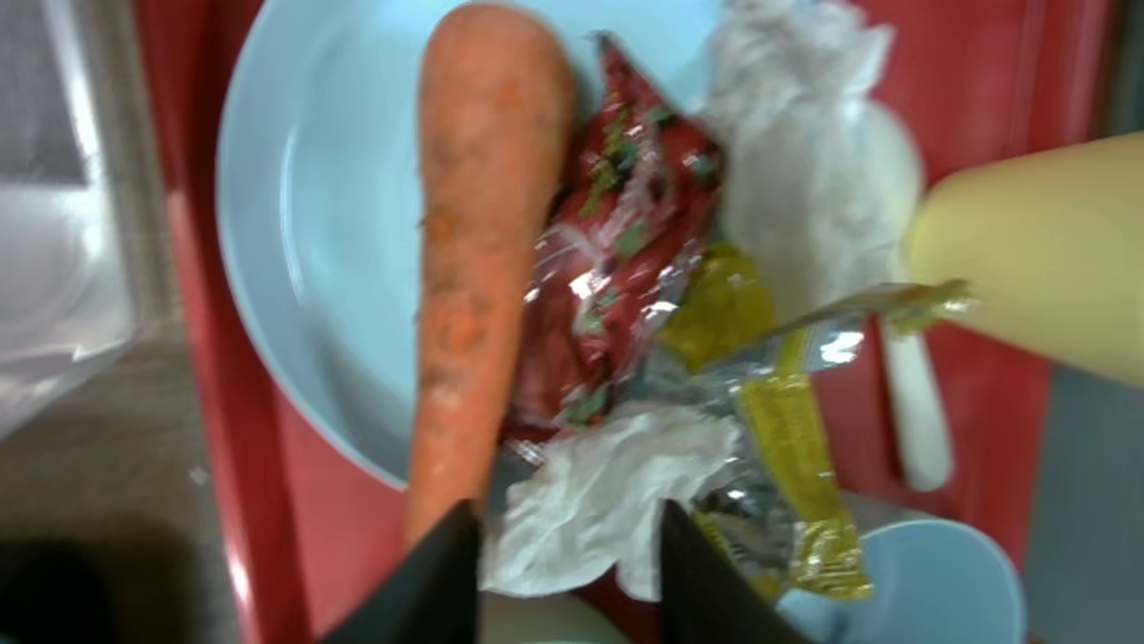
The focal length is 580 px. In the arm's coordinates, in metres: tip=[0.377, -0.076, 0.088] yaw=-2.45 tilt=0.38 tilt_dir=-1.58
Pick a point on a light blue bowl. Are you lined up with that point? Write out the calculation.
Light blue bowl: at (948, 600)
Spot straight below the gripper: (509, 412)
Gap right in the picture ≈ 0.172 m
Gap up in the picture ≈ -0.093 m
Picture right, in the arm's axes = (cos(yaw), sin(yaw)) = (cos(-2.45), sin(-2.45)) = (-0.770, -0.638)
Picture up, in the arm's axes = (-sin(yaw), cos(yaw)) = (0.638, -0.770)
Move = gap right × picture right + gap up × picture up = 0.172 × (-0.770, -0.638) + (-0.093) × (0.638, -0.770) = (-0.192, -0.038) m
Target = tip + move = (0.377, -0.076) + (-0.192, -0.038) = (0.185, -0.114) m
Distance to move = √((-0.192)² + (-0.038)²) = 0.196 m
Lined up (within 0.02 m)? 0.196 ≥ 0.02, so no
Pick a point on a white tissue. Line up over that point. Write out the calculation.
White tissue: at (578, 528)
Spot straight below the gripper: (509, 412)
Gap right in the picture ≈ 0.015 m
Gap up in the picture ≈ -0.028 m
Picture right, in the arm's axes = (cos(yaw), sin(yaw)) = (cos(-2.45), sin(-2.45)) = (-0.770, -0.638)
Picture up, in the arm's axes = (-sin(yaw), cos(yaw)) = (0.638, -0.770)
Move = gap right × picture right + gap up × picture up = 0.015 × (-0.770, -0.638) + (-0.028) × (0.638, -0.770) = (-0.029, 0.012) m
Target = tip + move = (0.377, -0.076) + (-0.029, 0.012) = (0.348, -0.064) m
Distance to move = √((-0.029)² + 0.012²) = 0.031 m
Lined up to begin with (within 0.02 m)? 0.031 ≥ 0.02, so no
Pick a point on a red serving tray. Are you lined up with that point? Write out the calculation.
Red serving tray: at (994, 68)
Spot straight below the gripper: (509, 412)
Gap right in the picture ≈ 0.187 m
Gap up in the picture ≈ 0.109 m
Picture right, in the arm's axes = (cos(yaw), sin(yaw)) = (cos(-2.45), sin(-2.45)) = (-0.770, -0.638)
Picture up, in the arm's axes = (-sin(yaw), cos(yaw)) = (0.638, -0.770)
Move = gap right × picture right + gap up × picture up = 0.187 × (-0.770, -0.638) + 0.109 × (0.638, -0.770) = (-0.074, -0.203) m
Target = tip + move = (0.377, -0.076) + (-0.074, -0.203) = (0.303, -0.279) m
Distance to move = √((-0.074)² + (-0.203)²) = 0.216 m
Lined up (within 0.02 m)? 0.216 ≥ 0.02, so no
